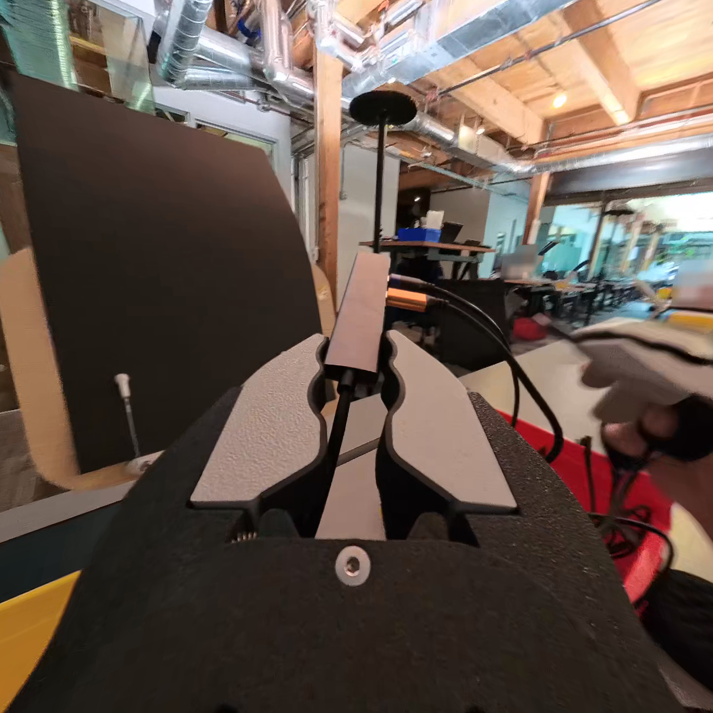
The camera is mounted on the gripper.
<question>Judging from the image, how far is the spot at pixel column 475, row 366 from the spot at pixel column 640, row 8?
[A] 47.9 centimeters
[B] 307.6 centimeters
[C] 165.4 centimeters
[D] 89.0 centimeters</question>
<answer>B</answer>
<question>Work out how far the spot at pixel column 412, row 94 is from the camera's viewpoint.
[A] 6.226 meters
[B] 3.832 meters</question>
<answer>B</answer>
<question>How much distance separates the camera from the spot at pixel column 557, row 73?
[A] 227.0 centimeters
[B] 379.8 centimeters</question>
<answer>B</answer>
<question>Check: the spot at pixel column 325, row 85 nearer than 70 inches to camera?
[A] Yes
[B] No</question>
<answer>B</answer>
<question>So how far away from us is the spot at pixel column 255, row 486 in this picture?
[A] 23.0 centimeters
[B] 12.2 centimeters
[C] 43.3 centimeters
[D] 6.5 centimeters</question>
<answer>D</answer>
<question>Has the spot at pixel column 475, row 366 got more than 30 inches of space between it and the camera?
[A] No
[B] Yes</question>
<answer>B</answer>
